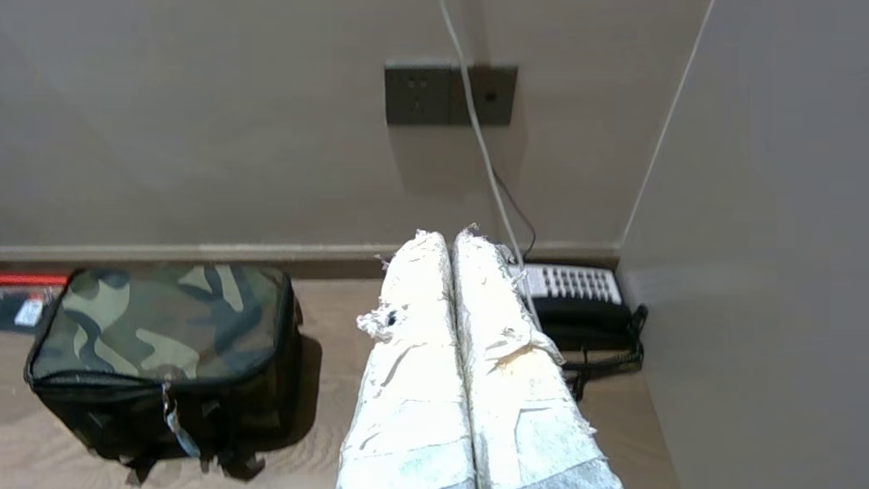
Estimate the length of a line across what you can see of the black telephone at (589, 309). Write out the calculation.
True span ≈ 20.5 cm
Opposite edges: (568, 265), (619, 372)
Span in pixels = √((619 - 568)² + (372 - 265)²) = 119 px
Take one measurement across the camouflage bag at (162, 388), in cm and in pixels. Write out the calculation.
True span ≈ 27.1 cm
Opposite edges: (159, 269), (165, 457)
Span in pixels = √((165 - 159)² + (457 - 269)²) = 188 px
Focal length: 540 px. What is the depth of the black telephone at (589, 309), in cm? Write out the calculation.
Distance from the camera = focal length · true span / span in pixels = 540 · 20.5 / 119 = 93.0 cm
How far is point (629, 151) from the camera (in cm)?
80.8
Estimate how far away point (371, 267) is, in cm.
98.1
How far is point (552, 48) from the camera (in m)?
0.69
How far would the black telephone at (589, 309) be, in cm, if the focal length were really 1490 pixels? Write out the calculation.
Distance from the camera = focal length · true span / span in pixels = 1490 · 20.5 / 119 = 256.7 cm
